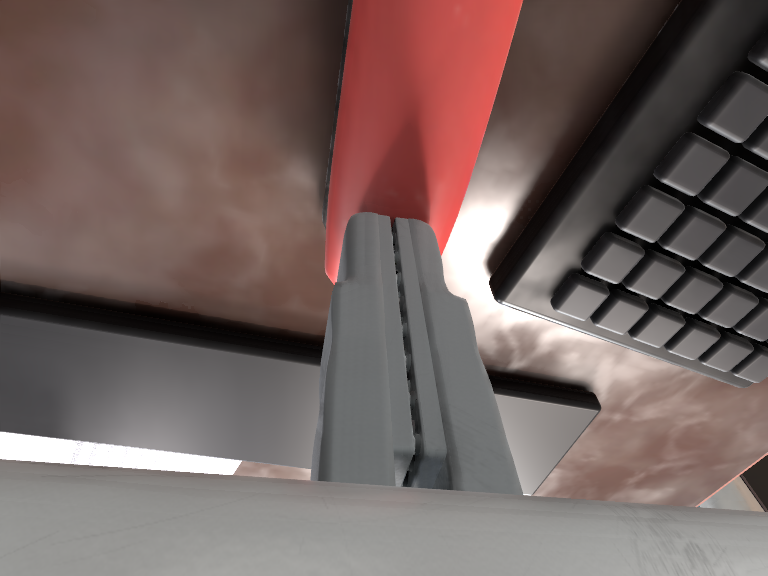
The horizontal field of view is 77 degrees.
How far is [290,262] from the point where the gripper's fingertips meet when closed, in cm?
6.0

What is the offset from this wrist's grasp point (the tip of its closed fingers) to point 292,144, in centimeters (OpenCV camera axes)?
(-3.0, -2.8, 1.8)

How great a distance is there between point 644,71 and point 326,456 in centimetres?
14.7

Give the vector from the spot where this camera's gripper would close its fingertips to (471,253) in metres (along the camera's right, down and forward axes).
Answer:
(0.035, 0.007, 0.047)

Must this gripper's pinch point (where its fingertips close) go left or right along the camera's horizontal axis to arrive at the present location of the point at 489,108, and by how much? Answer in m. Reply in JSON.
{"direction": "right", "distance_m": 0.025}

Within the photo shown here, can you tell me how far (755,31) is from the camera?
0.133 m

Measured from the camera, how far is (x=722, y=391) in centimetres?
24.8

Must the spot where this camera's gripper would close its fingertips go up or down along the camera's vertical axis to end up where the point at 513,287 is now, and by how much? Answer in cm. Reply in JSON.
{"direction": "down", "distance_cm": 2.1}

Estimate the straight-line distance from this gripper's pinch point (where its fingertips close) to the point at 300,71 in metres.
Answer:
0.053

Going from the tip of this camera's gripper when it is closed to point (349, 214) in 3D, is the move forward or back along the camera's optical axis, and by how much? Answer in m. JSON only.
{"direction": "back", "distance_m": 0.021}

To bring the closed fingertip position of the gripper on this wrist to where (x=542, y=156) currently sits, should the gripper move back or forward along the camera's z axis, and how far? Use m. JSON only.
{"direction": "forward", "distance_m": 0.024}

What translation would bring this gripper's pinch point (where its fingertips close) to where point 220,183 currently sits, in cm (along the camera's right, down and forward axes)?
(-5.7, -1.6, 2.5)

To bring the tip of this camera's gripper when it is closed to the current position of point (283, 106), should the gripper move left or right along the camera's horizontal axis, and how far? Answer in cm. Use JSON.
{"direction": "left", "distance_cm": 3.2}

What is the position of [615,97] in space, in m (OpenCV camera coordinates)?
(0.074, -0.061, 0.155)

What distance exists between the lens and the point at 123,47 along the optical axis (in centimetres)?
14.4

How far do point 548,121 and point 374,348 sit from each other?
11.9cm

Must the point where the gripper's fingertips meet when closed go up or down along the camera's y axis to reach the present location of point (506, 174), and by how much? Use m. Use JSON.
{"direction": "up", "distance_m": 0.020}

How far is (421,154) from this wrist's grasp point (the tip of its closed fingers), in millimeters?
35

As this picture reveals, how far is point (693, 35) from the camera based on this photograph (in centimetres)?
13.4

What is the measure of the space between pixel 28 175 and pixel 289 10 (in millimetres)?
107
